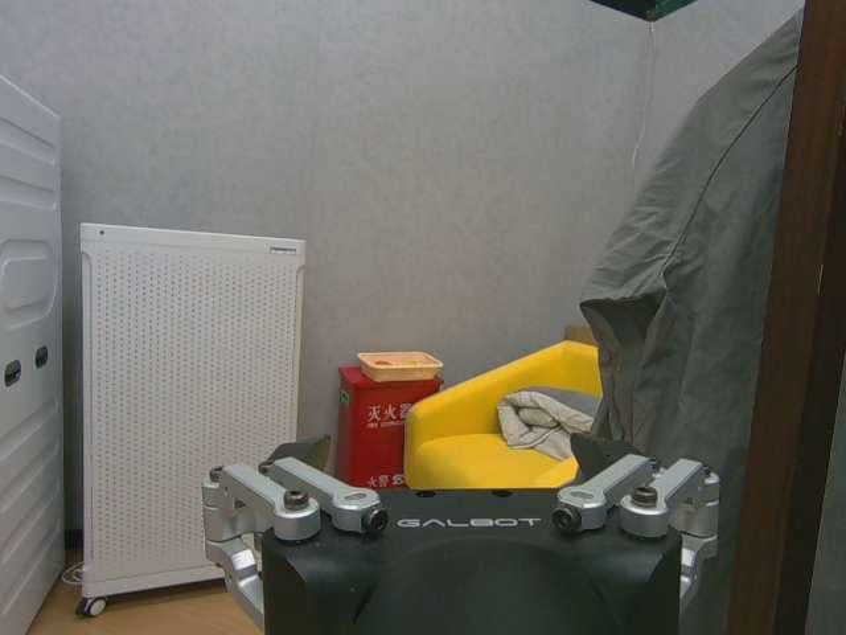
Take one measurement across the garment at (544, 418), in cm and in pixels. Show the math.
True span ≈ 21.9 cm
Edge pixels: (541, 451), (547, 389)
Span in the image = √((547 − 541)² + (451 − 389)²) = 62 px
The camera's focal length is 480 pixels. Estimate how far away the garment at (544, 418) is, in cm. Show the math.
Distance = focal length × true span ÷ span in the image = 480 × 21.9 ÷ 62 = 169.5 cm
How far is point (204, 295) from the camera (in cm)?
126.3
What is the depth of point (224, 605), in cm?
130.7
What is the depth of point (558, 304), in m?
2.004
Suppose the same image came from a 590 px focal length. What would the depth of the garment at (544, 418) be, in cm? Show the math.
Distance = focal length × true span ÷ span in the image = 590 × 21.9 ÷ 62 = 208.4 cm
